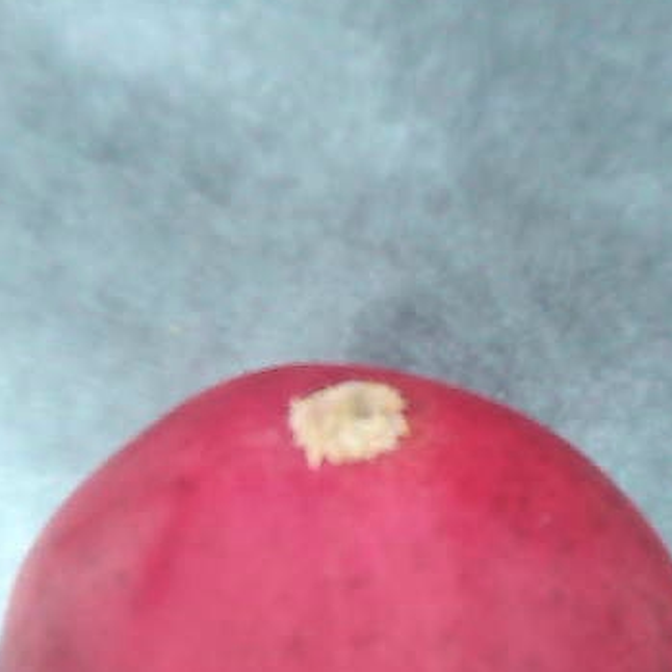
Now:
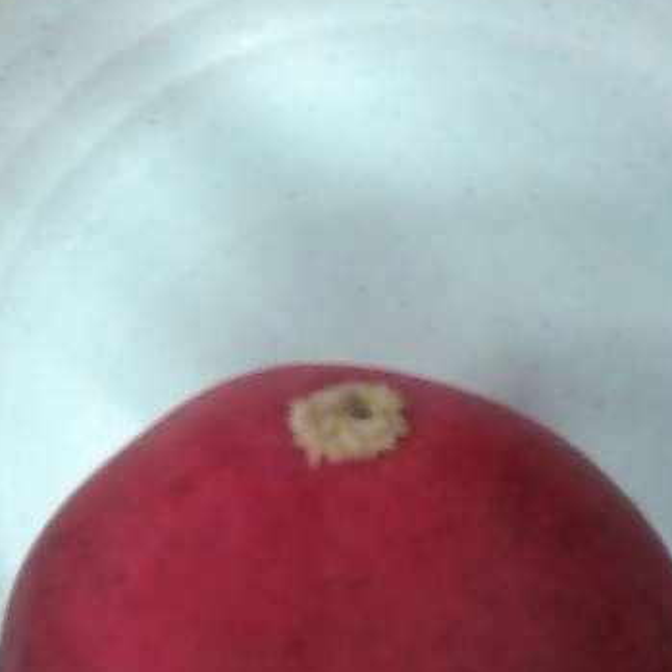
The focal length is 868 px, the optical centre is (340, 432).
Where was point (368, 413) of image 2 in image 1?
moved
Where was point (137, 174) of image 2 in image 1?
out of view
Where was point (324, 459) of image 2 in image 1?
moved
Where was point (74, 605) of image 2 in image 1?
on the gripper
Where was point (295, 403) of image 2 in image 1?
moved
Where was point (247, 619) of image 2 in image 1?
moved
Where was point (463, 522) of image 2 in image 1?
moved
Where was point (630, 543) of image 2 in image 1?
on the gripper
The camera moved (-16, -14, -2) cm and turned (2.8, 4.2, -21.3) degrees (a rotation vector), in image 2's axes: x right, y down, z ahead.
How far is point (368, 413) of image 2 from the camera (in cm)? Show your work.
Match in image 1: it moved, so can't triangulate
Depth by eye ≈ 8.2 cm
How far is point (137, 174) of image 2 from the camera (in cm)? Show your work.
Match in image 1: out of view, so can't triangulate
Depth by eye ≈ 14.8 cm
